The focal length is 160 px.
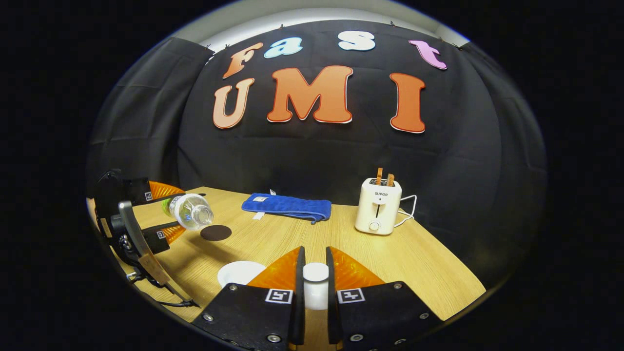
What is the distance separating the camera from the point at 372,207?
1.241 feet

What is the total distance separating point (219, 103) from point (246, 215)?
0.678m

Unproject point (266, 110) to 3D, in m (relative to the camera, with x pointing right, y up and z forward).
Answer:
(-0.198, 0.330, 0.579)

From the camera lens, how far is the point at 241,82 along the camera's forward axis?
0.578 m

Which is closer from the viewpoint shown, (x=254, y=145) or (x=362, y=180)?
(x=362, y=180)

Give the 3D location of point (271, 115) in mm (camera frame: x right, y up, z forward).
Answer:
(-173, 299, 578)

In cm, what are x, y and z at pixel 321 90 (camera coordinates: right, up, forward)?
(3.0, 38.7, 50.5)

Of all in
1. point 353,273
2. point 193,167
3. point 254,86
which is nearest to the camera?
point 353,273

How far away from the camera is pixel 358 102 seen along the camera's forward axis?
18.95 inches

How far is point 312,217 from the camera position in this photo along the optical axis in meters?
0.487

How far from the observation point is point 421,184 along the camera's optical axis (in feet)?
1.602

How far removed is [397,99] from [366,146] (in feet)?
0.816

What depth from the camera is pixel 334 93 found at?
0.496 m

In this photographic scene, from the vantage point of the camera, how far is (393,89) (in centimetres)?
42.8

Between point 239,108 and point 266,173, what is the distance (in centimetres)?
38.2

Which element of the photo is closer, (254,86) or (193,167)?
(254,86)

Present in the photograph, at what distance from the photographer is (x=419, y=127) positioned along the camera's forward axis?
43.5cm

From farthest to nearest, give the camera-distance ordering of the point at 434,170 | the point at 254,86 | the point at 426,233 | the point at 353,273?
the point at 254,86
the point at 434,170
the point at 426,233
the point at 353,273

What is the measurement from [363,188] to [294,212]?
0.245 meters

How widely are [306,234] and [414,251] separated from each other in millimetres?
290

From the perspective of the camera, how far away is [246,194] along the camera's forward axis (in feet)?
2.287

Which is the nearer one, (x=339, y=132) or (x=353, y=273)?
(x=353, y=273)

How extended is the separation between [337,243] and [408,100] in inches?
23.24
